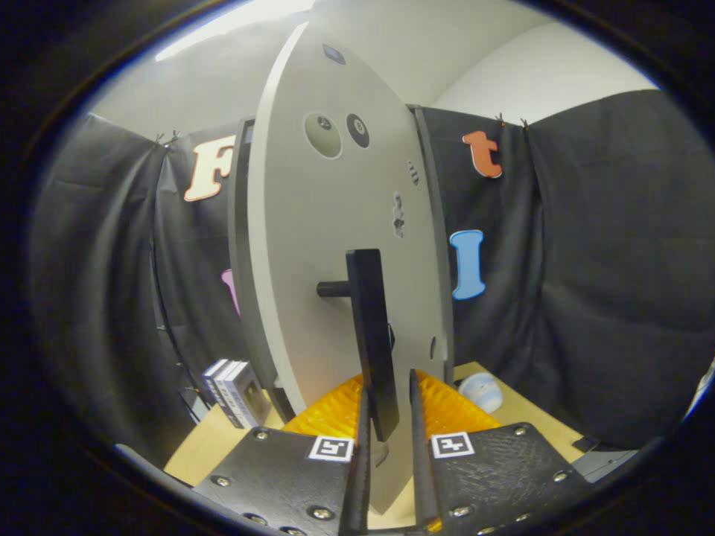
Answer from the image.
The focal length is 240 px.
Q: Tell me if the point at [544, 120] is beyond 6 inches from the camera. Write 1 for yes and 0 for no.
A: 1
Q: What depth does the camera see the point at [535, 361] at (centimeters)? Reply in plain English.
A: The camera is separated from the point at [535, 361] by 42.5 centimeters.
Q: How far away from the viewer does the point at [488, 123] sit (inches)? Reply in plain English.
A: From the viewpoint of this photo, the point at [488, 123] is 14.7 inches away.
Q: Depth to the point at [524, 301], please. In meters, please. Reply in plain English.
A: Measured from the camera, the point at [524, 301] is 0.417 meters away.
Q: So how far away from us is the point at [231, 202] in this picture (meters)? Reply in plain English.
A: The point at [231, 202] is at a depth of 0.180 meters.
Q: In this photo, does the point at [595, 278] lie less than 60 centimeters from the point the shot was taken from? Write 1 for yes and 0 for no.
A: 1
